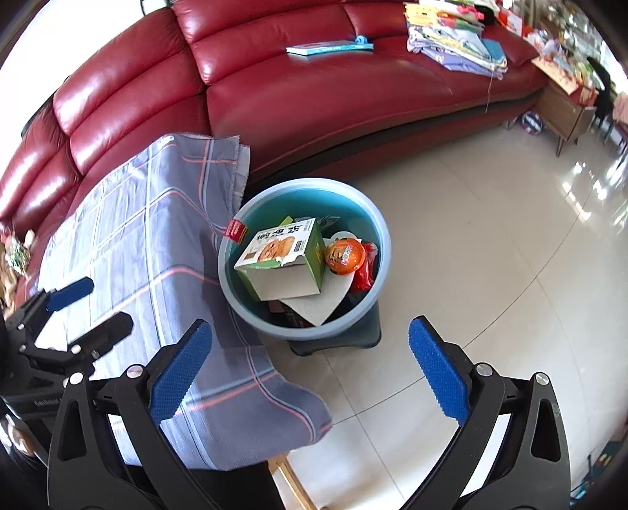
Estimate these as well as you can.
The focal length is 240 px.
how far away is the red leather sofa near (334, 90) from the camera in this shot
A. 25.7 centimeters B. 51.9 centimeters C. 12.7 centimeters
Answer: B.
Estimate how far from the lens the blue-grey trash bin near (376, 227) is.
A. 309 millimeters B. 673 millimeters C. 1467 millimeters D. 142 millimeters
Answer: A.
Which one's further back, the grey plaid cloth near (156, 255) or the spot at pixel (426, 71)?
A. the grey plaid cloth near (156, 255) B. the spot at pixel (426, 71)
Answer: B.
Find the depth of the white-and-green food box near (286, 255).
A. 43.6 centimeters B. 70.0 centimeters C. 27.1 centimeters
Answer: C.
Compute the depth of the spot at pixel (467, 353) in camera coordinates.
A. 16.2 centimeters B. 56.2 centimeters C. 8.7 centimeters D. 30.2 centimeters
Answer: B.
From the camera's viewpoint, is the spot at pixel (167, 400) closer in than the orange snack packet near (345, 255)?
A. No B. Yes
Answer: B.
